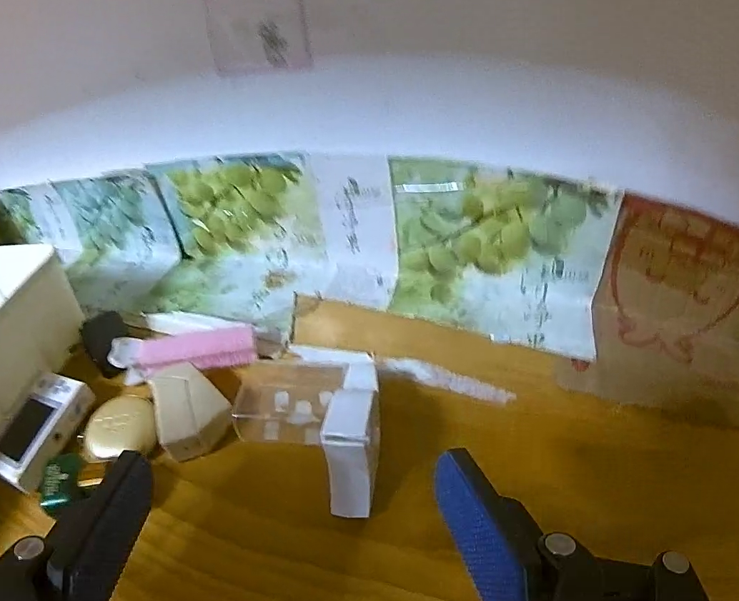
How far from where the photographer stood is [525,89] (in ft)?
0.75

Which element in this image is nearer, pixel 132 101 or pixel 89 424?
pixel 89 424

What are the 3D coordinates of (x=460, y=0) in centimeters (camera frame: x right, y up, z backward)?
(5.9, 17.0, -20.5)

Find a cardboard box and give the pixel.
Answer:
(683,291)

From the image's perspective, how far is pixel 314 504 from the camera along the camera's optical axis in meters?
0.21

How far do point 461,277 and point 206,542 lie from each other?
0.25 m

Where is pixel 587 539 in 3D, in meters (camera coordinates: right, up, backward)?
(0.120, -0.119, -0.186)

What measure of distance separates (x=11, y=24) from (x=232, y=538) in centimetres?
48.3

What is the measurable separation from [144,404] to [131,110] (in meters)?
0.24

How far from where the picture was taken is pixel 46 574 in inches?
2.07

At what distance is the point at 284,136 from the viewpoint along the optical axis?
0.964 feet

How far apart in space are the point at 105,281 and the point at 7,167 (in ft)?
0.74

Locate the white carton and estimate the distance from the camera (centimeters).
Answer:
(351, 461), 18.8 centimeters

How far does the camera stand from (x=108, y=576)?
66 mm

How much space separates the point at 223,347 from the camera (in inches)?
10.91

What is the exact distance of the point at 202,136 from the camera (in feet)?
1.01

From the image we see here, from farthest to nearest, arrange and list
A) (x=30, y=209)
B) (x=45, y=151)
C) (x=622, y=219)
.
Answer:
(x=30, y=209), (x=45, y=151), (x=622, y=219)

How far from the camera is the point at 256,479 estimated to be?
0.739 feet
